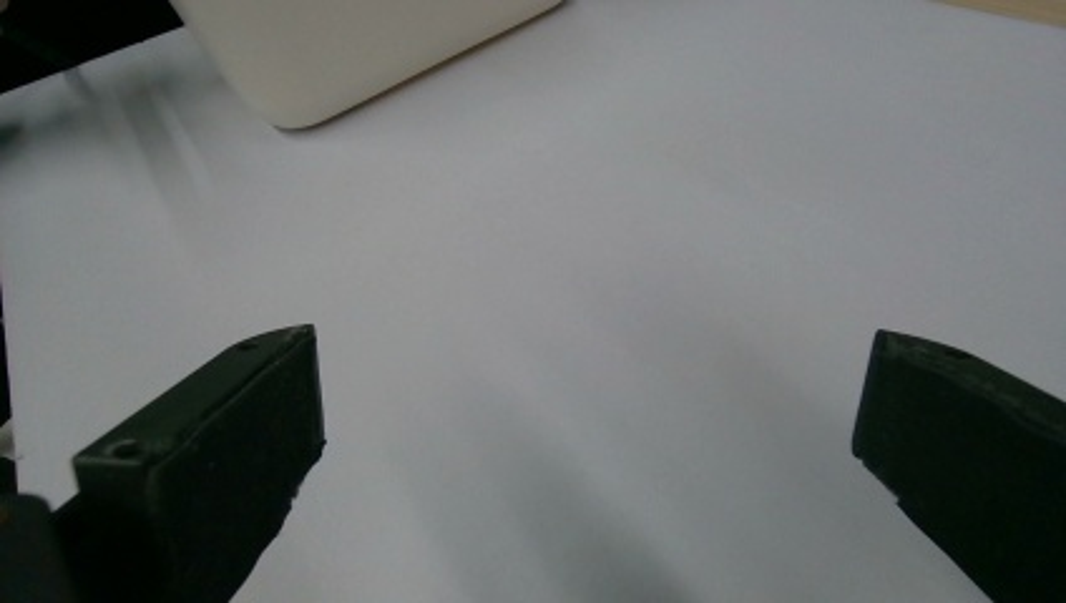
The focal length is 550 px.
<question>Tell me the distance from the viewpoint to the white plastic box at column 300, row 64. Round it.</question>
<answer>roughly 12 inches</answer>
